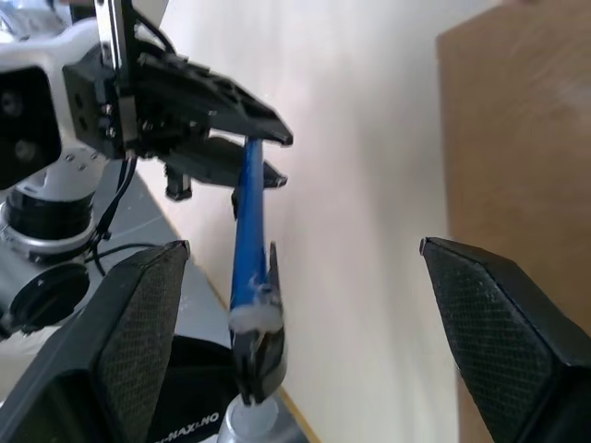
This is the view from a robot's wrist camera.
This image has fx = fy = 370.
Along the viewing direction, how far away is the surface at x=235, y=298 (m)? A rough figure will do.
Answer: Close to 0.09 m.
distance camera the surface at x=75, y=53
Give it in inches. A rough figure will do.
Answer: It's 6 in away.
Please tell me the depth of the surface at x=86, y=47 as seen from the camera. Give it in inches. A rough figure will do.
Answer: It's 6 in away.
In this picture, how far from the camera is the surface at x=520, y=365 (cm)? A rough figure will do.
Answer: 6 cm, roughly.
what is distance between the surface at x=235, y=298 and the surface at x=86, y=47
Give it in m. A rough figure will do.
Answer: My estimate is 0.14 m.
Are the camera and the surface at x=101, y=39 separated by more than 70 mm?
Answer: Yes.
